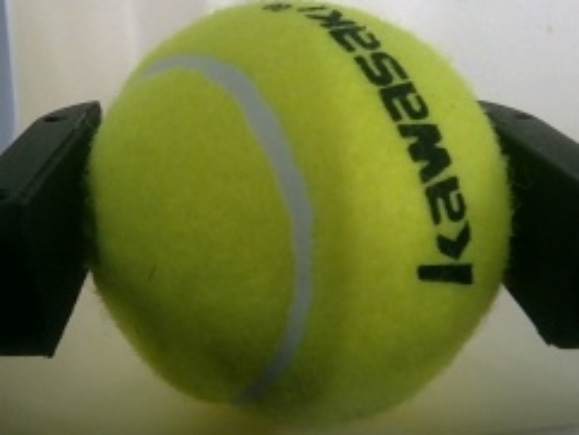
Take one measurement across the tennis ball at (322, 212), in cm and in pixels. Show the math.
Actual size ~ 6.2 cm
Endpoints: (94, 212), (510, 212)
Size in the image = 510 - 94 = 416 px
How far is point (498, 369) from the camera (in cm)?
22.5
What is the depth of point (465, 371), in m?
0.224
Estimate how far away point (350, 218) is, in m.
0.064
